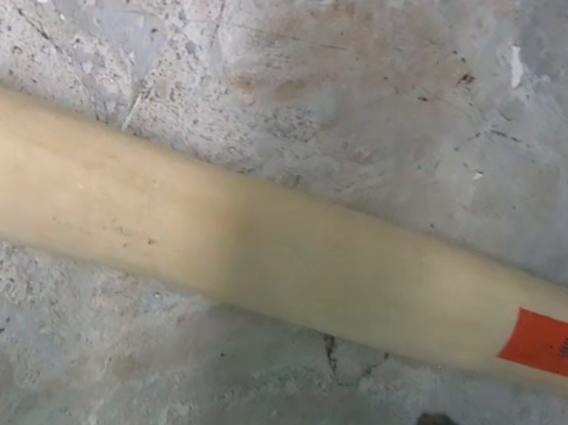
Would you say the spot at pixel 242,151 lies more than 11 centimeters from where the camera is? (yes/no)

yes

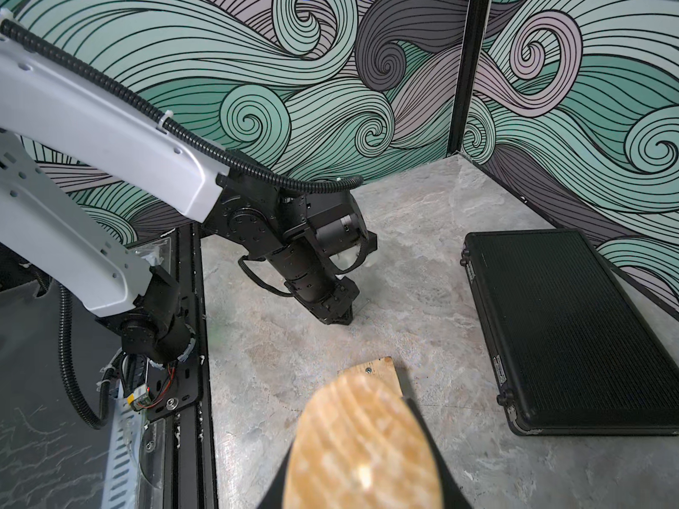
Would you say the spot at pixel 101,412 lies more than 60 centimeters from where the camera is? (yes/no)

no

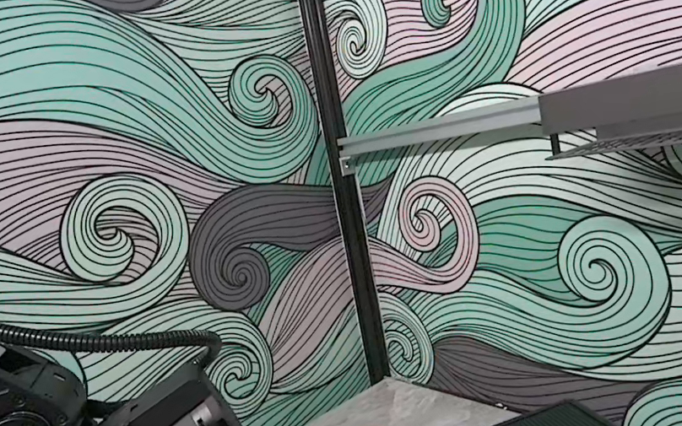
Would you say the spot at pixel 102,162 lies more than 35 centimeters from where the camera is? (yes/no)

yes

